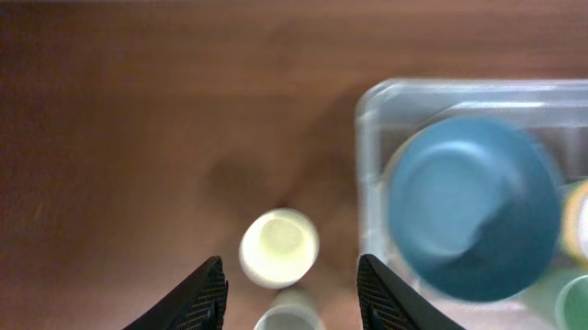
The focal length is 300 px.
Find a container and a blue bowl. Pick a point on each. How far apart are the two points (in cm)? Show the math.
Container: at (405, 104), depth ~ 32.8 cm
Blue bowl: at (474, 205), depth ~ 36.9 cm
Offset across the image ~ 15.5 cm
Depth offset = 36.9 - 32.8 = 4.1 cm
Total distance = sqrt(offset across the image**2 + depth offset**2) = sqrt(15.5**2 + 4.1**2) = 16.0 cm
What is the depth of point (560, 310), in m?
0.28
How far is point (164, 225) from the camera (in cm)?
40.8
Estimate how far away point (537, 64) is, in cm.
40.1
